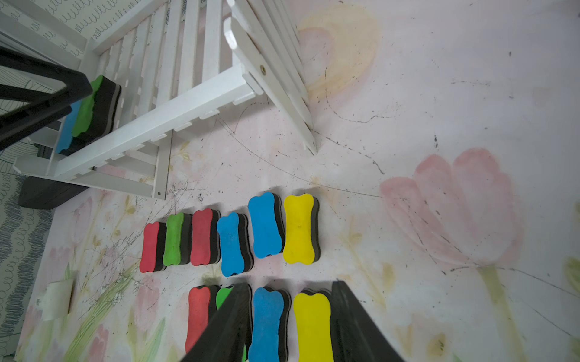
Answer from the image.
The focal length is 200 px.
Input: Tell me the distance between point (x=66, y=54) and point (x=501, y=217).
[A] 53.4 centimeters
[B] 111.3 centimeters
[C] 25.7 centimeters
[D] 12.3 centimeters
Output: [A] 53.4 centimeters
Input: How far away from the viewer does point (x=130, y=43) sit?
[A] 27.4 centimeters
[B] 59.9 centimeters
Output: [A] 27.4 centimeters
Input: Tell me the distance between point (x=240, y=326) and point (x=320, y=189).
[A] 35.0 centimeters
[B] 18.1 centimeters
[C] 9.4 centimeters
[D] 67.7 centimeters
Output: [B] 18.1 centimeters
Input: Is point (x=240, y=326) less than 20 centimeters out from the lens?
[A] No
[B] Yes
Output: [B] Yes
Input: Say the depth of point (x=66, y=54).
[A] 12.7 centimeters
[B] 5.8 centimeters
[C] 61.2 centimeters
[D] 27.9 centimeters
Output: [D] 27.9 centimeters
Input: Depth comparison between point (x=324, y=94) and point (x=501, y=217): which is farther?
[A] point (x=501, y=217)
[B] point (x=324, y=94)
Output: [B] point (x=324, y=94)
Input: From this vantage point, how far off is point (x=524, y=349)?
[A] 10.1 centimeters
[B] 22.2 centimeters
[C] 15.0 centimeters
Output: [C] 15.0 centimeters
